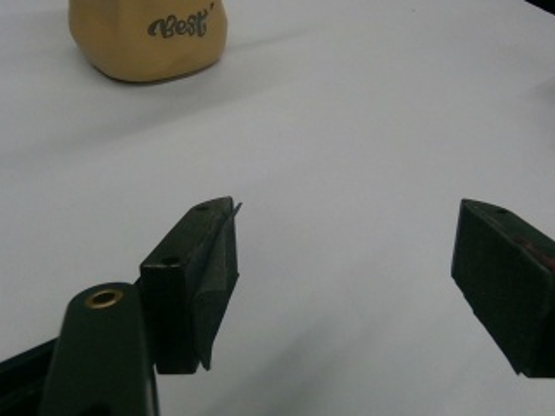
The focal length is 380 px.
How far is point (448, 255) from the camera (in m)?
0.177
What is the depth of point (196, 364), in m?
0.073
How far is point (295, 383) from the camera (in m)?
0.126
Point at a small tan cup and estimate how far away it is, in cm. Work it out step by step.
Location: (148, 40)
Edges: (75, 40), (224, 40)
Size in the image = 224 - 75 = 149 px
Actual size ~ 7.9 cm
Distance = focal length * actual size / size in the image = 380 * 7.9 / 149 = 20.1 cm
